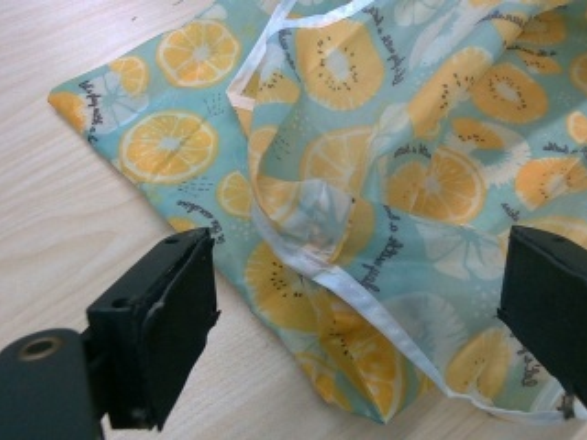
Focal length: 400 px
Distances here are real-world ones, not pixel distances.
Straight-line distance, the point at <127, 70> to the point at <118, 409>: 9 in.
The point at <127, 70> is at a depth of 10 in.
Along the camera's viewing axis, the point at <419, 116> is 5 in out.
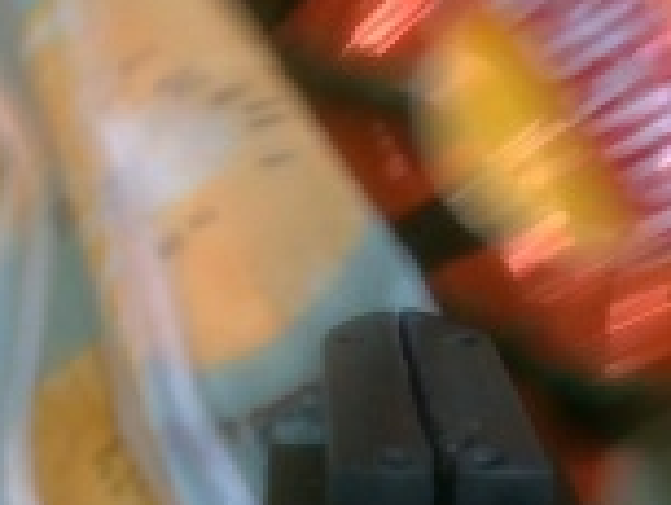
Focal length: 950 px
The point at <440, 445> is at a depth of 3 in.
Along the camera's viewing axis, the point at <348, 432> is 3 in out.
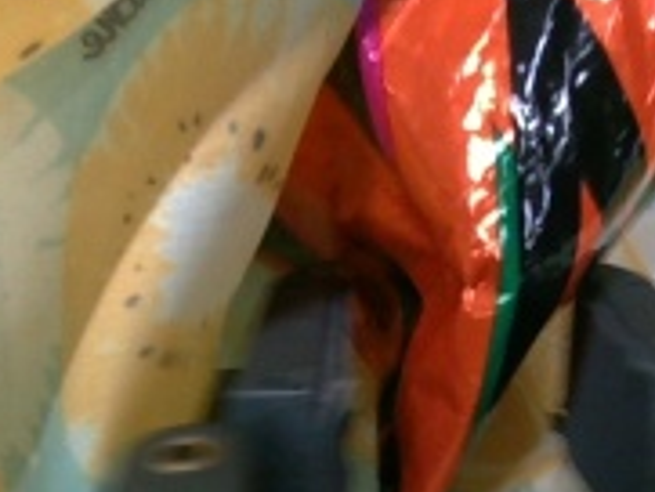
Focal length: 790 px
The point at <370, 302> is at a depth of 3 in.
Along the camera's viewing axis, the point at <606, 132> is 3 in out.
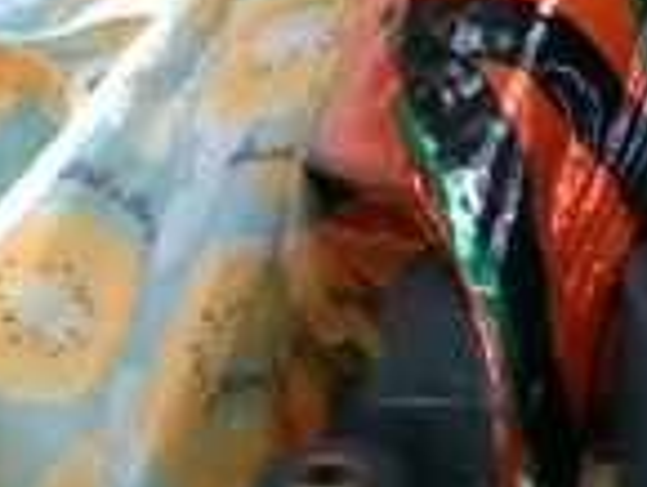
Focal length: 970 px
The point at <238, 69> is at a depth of 11 in.
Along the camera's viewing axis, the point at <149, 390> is 10 in out.
